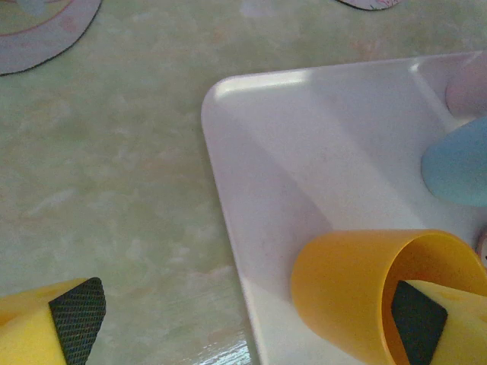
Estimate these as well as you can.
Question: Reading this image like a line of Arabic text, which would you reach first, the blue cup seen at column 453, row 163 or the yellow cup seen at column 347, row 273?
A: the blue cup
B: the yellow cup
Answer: A

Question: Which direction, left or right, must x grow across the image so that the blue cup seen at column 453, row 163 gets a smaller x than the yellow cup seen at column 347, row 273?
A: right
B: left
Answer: B

